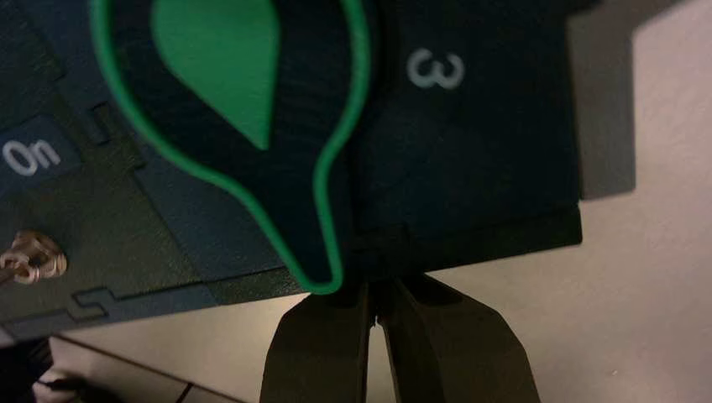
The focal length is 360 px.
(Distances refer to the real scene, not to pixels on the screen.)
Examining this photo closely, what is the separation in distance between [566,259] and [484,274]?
0.040 meters

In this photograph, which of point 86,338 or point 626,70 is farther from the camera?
point 86,338

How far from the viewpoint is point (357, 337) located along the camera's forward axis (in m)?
0.074

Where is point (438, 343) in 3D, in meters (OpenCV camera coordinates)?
(0.017, 0.029, 0.072)

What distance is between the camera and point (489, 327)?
76mm

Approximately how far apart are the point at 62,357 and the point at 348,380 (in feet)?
1.211

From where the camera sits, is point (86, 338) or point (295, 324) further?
point (86, 338)

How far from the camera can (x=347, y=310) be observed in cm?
8.7

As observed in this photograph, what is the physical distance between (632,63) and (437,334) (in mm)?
133

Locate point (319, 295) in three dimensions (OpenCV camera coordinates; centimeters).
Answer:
(-0.9, 2.5, 9.4)

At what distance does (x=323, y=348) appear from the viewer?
72mm

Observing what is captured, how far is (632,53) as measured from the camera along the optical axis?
5.25 inches

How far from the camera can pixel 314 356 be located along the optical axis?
0.070 meters

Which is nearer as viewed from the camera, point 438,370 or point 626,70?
point 438,370

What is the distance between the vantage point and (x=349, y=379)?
6.9cm

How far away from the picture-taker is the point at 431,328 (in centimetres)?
7.6

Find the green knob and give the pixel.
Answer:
[243,101]
